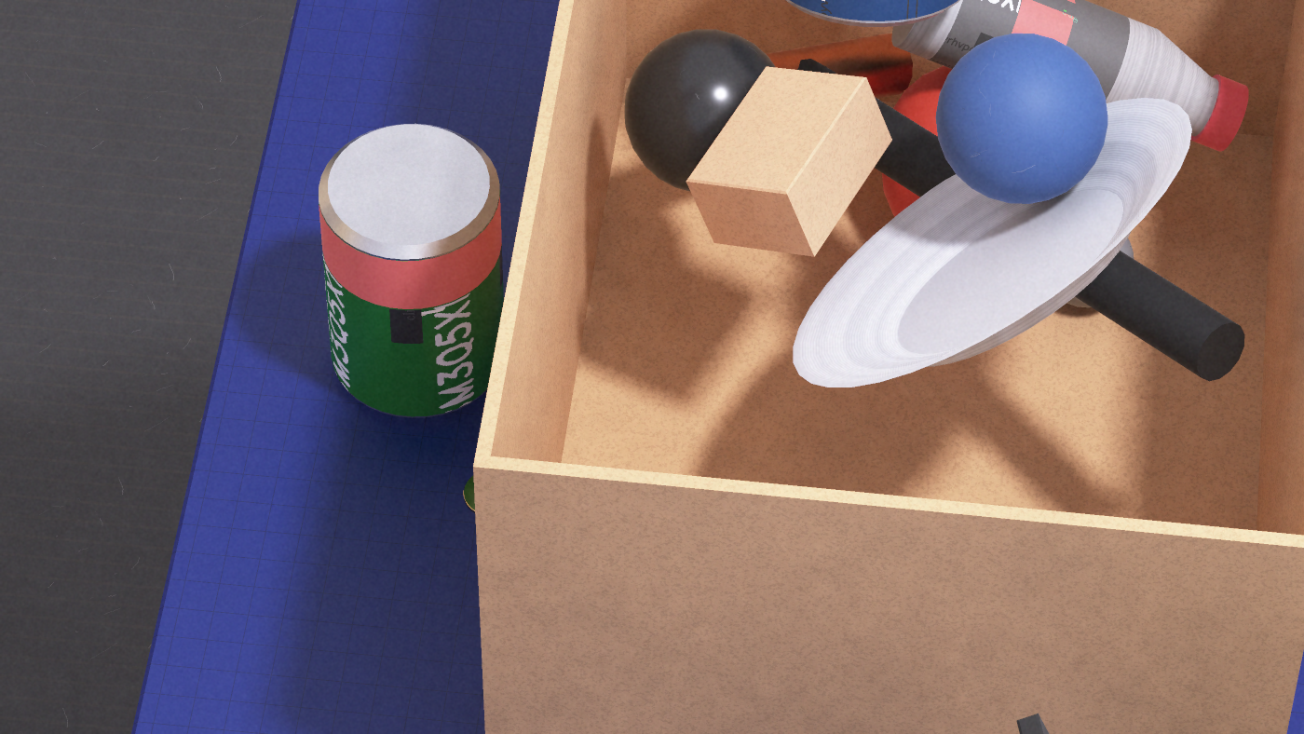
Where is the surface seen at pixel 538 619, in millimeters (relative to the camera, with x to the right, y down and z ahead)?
(-42, 93, 1628)

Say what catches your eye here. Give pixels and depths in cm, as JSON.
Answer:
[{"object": "can", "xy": [412, 268], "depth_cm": 177.7}, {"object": "plate", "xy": [985, 260], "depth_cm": 172.5}]

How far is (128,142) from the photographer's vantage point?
2790 mm

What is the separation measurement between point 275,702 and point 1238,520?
403 mm

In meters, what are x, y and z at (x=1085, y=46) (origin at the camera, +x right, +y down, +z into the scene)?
(0.180, -0.133, 1.834)

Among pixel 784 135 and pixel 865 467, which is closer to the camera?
pixel 784 135

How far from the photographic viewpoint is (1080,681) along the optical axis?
161.7 cm

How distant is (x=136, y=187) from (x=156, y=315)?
0.11 m

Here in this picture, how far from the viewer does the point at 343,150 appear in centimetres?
180.5

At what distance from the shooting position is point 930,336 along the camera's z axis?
169.2cm

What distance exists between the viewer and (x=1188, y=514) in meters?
1.82

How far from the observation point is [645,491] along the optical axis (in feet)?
5.12

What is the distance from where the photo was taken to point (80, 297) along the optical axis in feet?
8.89

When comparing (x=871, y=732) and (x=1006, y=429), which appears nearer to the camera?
(x=871, y=732)

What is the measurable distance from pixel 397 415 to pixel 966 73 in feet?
1.00

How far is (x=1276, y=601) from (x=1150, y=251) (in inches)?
14.65

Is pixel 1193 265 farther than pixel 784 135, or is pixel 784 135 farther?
pixel 1193 265

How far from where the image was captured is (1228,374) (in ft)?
6.13
